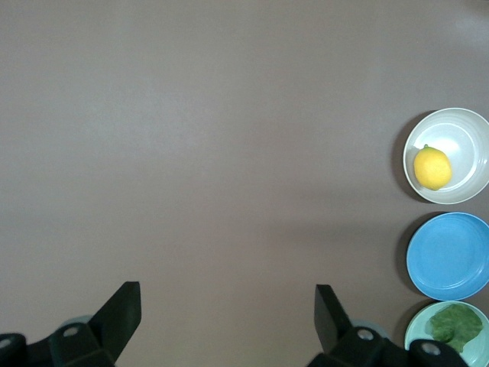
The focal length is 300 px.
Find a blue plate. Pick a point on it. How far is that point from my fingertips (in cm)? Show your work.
Where the fingertips would meet: pixel (228, 298), depth ≈ 16.4 cm
Blue plate: pixel (448, 248), depth ≈ 64.3 cm
Ahead = object depth - fingertip depth = 64.3 - 16.4 = 47.9 cm
Right of the fingertips ≈ 45.3 cm
Down from the fingertips ≈ 7.2 cm
Straight-line distance = sqrt(ahead^2 + right^2 + down^2) = sqrt(47.9^2 + 45.3^2 + 7.2^2) = 66.3 cm
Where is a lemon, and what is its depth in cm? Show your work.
Position in the image: (432, 162)
Opposite edges: (414, 159), (450, 177)
Size in the image = sqrt((450 - 414)^2 + (177 - 159)^2) = 40 px
Physical size ≈ 7.5 cm
Distance from the camera = focal length * physical size / size in the image = 300 * 7.5 / 40 = 56.2 cm
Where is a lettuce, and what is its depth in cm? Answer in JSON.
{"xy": [455, 324], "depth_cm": 64.4}
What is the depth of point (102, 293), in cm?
65.1
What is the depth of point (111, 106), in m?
0.606
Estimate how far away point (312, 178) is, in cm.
62.9
